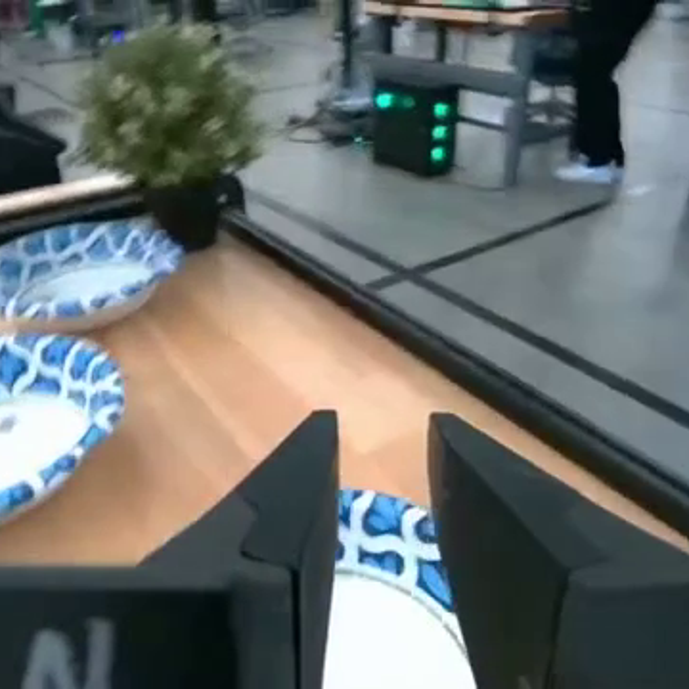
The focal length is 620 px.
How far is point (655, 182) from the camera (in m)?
3.509
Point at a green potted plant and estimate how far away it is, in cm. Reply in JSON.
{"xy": [169, 127], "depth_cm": 56.5}
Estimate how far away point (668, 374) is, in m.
1.953
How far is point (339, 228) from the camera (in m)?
3.067
